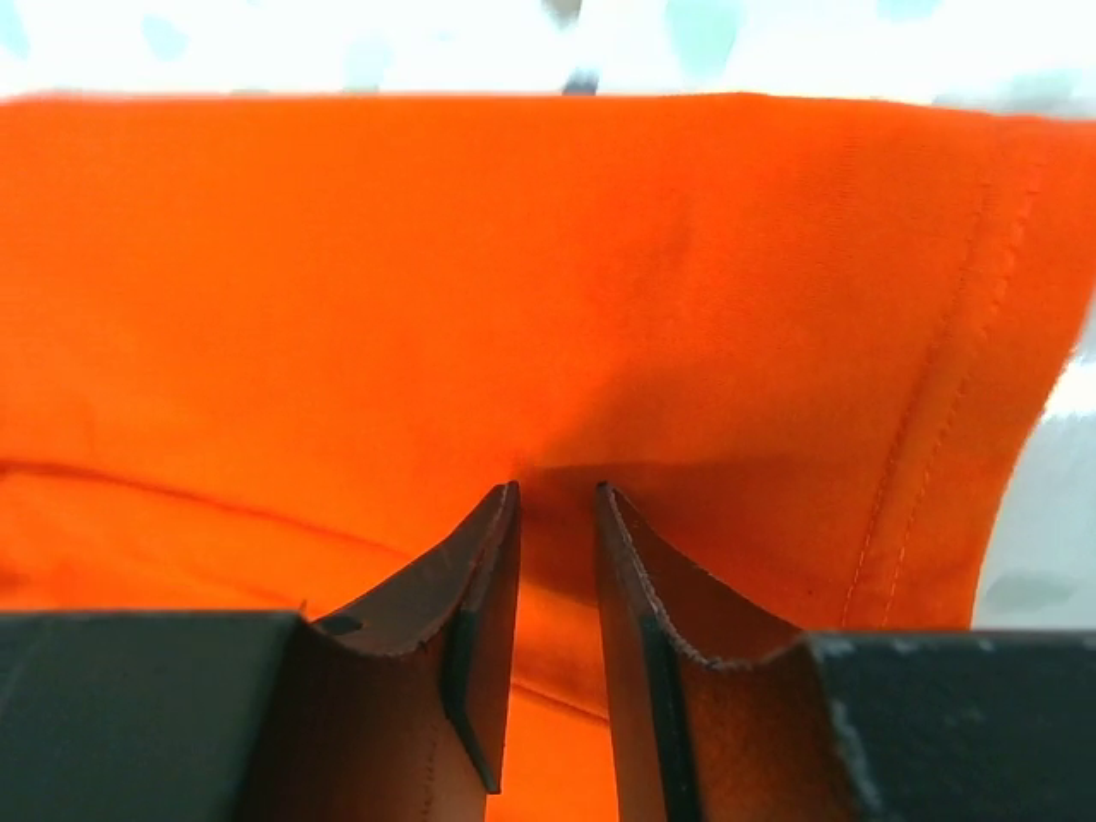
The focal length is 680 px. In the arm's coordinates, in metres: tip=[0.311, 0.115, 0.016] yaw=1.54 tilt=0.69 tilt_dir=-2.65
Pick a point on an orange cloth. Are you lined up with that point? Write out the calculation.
Orange cloth: at (298, 321)
Spot straight below the gripper: (555, 502)
Error right in the picture ~ -0.064 m
Error up in the picture ~ 0.037 m
Picture right, in the arm's axes = (cos(yaw), sin(yaw)) = (cos(1.54), sin(1.54)) = (0.031, 1.000)
Picture up, in the arm's axes = (-sin(yaw), cos(yaw)) = (-1.000, 0.031)
Move = error right * picture right + error up * picture up = -0.064 * (0.031, 1.000) + 0.037 * (-1.000, 0.031) = (-0.039, -0.063) m
New position = tip + move = (0.311, 0.115) + (-0.039, -0.063) = (0.272, 0.052) m
Length of the move = sqrt((-0.039)**2 + (-0.063)**2) = 0.074 m
Lined up (within 0.02 m)? 0.074 >= 0.02, so no
